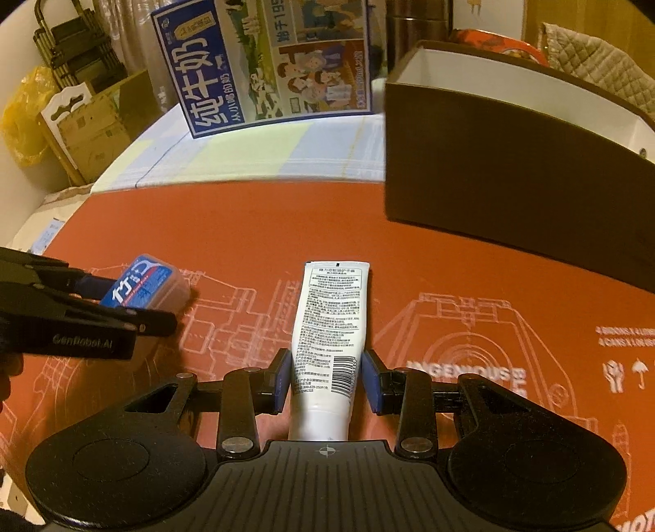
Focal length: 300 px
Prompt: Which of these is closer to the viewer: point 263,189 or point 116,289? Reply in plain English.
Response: I'd say point 116,289.

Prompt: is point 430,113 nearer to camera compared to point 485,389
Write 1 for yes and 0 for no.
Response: 0

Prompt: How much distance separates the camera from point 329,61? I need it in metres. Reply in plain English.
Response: Roughly 0.322 m from the viewpoint.

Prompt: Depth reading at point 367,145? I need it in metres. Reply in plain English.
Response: I'd estimate 0.334 m.

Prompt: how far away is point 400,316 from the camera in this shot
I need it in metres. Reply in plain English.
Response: Close to 0.199 m.

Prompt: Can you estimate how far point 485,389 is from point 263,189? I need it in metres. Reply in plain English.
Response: Roughly 0.284 m in a straight line.

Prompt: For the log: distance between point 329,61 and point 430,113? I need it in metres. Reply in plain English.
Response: approx 0.247 m

